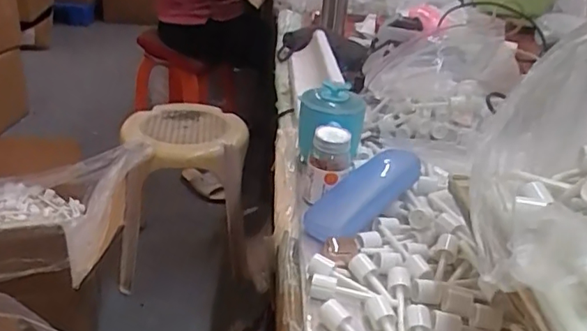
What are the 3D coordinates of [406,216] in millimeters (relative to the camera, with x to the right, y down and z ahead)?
(122, 55, 587)

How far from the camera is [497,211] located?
0.39 m

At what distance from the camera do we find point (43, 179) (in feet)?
4.33

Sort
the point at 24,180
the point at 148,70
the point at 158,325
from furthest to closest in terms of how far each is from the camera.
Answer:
the point at 148,70 → the point at 158,325 → the point at 24,180

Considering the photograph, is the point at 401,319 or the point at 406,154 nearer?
the point at 401,319

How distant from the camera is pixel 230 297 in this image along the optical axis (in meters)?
1.63

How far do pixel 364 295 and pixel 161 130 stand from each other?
118.9 centimetres

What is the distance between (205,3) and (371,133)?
1464mm

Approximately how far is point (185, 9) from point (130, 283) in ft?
3.65

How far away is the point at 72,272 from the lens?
103.3cm

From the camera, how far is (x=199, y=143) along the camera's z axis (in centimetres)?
142.6

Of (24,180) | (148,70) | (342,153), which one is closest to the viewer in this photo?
(342,153)

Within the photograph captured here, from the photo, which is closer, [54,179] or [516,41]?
[54,179]

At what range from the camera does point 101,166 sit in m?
1.33

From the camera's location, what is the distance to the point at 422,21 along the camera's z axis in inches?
58.42

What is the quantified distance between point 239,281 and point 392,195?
1.14m

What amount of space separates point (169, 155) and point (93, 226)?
0.32 meters

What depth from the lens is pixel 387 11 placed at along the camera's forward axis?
1.88 meters

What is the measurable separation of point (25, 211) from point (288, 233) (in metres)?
0.87

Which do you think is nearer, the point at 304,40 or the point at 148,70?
the point at 304,40

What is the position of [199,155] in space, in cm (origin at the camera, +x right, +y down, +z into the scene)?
(-24.7, -2.6, 142.4)

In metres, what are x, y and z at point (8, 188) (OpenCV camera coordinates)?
(-0.656, 0.054, 1.255)

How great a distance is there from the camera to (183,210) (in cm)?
209.0
